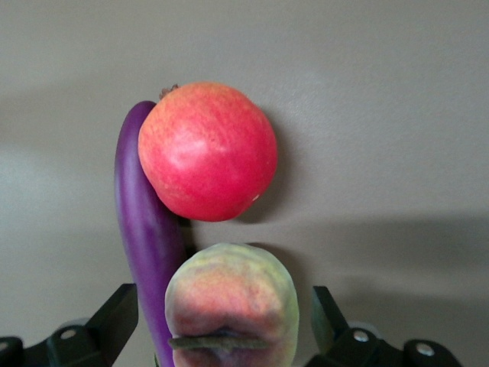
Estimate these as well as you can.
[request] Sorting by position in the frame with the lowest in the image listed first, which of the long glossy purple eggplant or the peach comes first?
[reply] The peach.
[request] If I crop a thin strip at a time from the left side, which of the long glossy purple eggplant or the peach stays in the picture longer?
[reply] The peach.
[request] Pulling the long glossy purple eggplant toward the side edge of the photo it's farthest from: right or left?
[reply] Right.
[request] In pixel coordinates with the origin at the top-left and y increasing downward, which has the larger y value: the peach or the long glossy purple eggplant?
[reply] The peach.
